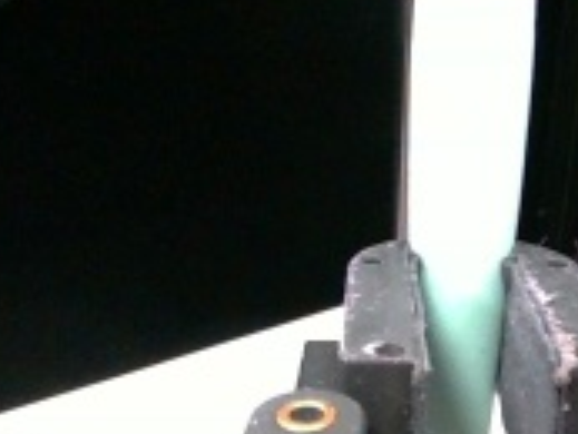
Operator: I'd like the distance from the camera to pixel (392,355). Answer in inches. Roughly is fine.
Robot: About 3 inches.
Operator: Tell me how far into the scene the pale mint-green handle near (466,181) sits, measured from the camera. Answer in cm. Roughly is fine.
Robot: The depth is 9 centimeters.
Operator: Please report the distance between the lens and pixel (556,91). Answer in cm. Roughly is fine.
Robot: About 127 centimeters.
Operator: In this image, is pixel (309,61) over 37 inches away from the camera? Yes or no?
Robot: Yes.
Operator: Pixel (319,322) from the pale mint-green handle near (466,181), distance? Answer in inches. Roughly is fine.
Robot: Somewhere around 23 inches.
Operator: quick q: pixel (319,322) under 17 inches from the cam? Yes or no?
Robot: No.
